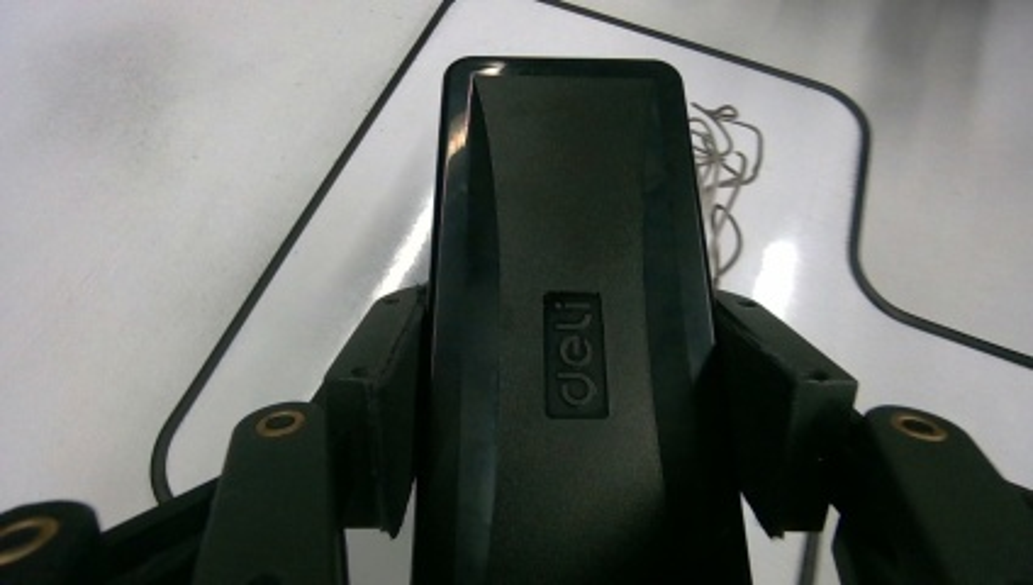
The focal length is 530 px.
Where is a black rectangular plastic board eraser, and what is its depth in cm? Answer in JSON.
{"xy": [576, 481], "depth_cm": 7.2}
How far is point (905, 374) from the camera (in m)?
0.149
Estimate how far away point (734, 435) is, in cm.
7.5
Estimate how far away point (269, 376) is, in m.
0.143
